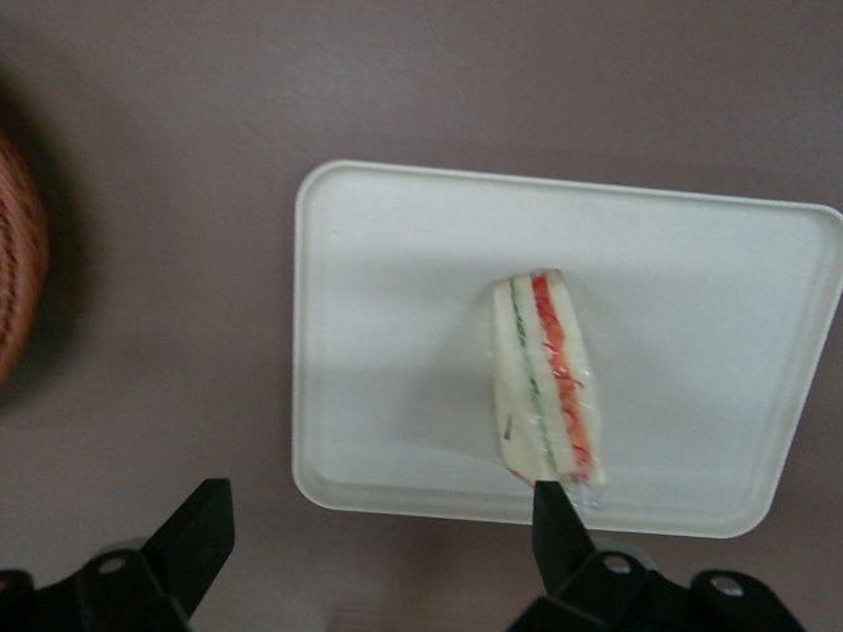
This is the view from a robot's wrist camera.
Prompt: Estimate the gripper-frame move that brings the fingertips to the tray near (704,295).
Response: 0.211 m to the right, then 0.038 m up, then 0.205 m forward.

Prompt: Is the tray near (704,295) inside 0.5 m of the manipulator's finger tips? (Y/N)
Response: Y.

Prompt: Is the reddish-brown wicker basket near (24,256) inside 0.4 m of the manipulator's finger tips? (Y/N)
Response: Y.

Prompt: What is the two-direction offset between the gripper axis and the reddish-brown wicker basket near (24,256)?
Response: 0.224 m to the left, then 0.068 m up.

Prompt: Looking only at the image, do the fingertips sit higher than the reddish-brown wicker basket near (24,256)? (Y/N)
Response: N.

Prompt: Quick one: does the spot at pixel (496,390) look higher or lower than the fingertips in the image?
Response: Higher.

